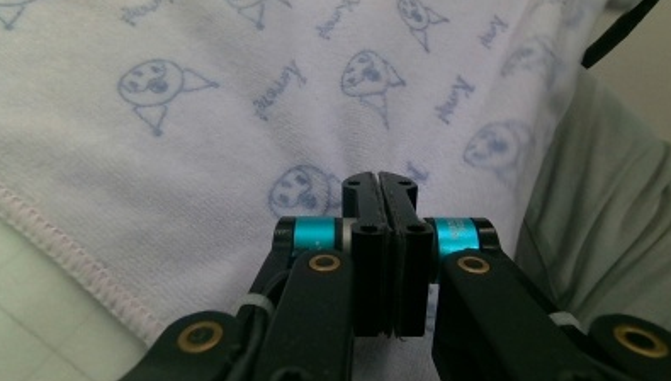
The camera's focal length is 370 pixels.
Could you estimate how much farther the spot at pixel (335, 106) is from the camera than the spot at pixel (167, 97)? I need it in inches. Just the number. 1.4
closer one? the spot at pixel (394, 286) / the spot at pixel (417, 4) spot at pixel (394, 286)
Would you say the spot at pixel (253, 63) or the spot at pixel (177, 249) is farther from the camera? spot at pixel (253, 63)
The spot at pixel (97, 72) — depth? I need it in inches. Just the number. 4.4
